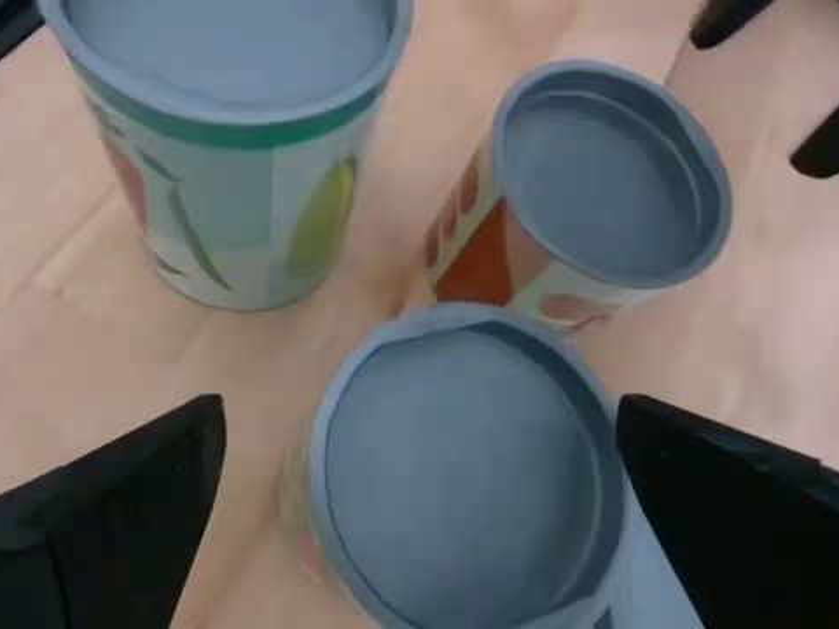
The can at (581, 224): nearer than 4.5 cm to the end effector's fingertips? nope
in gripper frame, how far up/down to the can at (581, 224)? 2.8 cm up
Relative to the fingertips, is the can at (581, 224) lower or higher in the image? higher
